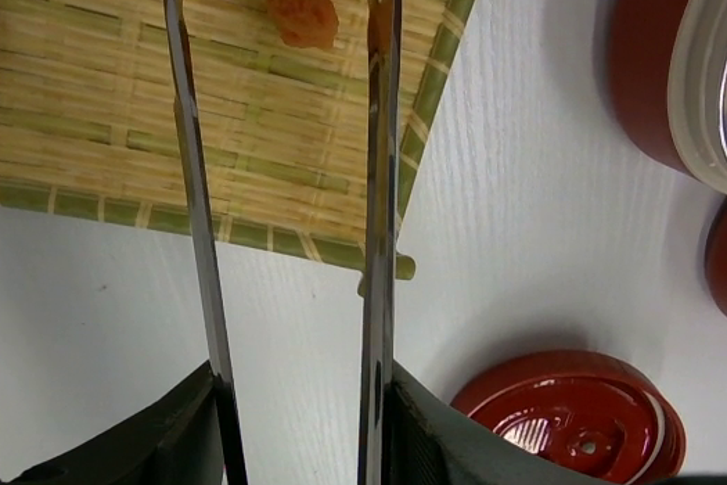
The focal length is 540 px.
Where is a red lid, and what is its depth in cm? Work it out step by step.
Position in the image: (580, 410)
Edges: (487, 371), (683, 449)
Size in the image = sqrt((683 - 487)^2 + (449 - 371)^2) = 211 px
Real size: about 10.4 cm
Distance from the camera = focal length * real size / size in the image = 540 * 10.4 / 211 = 26.6 cm
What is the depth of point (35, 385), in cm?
23.6
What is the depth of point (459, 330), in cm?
26.0
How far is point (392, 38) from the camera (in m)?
0.18
